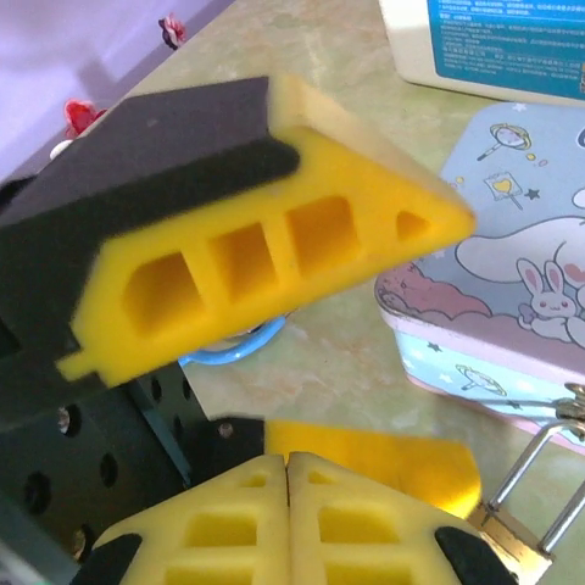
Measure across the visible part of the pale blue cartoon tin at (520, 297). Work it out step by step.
True size ≈ 14.9 cm
Endpoints: (520, 104), (520, 424)
Apparent size = 424 - 104 = 320 px
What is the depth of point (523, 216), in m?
0.190
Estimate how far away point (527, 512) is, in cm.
19.6
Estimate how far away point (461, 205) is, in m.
0.070
